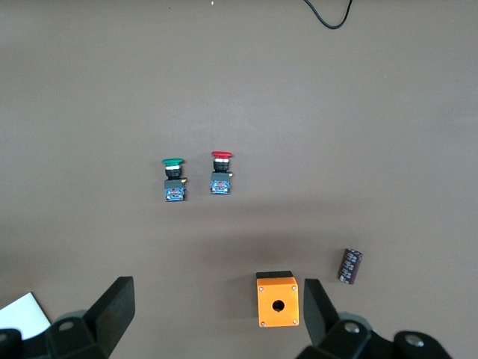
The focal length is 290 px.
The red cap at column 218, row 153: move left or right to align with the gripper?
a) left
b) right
b)
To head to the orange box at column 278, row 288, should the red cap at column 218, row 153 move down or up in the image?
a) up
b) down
b)
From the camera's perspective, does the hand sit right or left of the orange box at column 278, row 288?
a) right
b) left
b)
